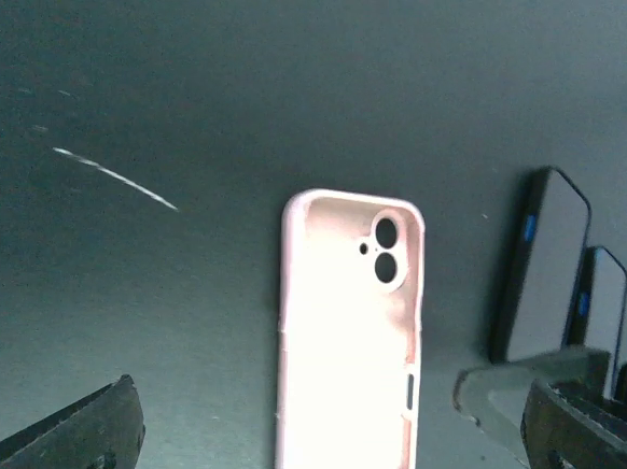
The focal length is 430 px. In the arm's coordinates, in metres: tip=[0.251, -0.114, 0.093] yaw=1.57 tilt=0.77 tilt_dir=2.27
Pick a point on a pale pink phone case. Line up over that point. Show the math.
Pale pink phone case: pixel (348, 355)
Where the gripper would land: (201, 348)
Error right in the image ≈ 0.071 m
Error up in the image ≈ -0.011 m
Image right, in the arm's axes = (cos(yaw), sin(yaw)) = (cos(1.57), sin(1.57)) = (0.001, 1.000)
Image up, in the arm's axes = (-sin(yaw), cos(yaw)) = (-1.000, 0.001)
Move = error right × image right + error up × image up = 0.071 × (0.001, 1.000) + (-0.011) × (-1.000, 0.001) = (0.011, 0.071) m
Goal = tip + move = (0.251, -0.114) + (0.011, 0.071) = (0.262, -0.043) m
Distance to move = √(0.011² + 0.071²) = 0.072 m
Lined up to begin with (within 0.02 m)? 0.072 ≥ 0.02, so no
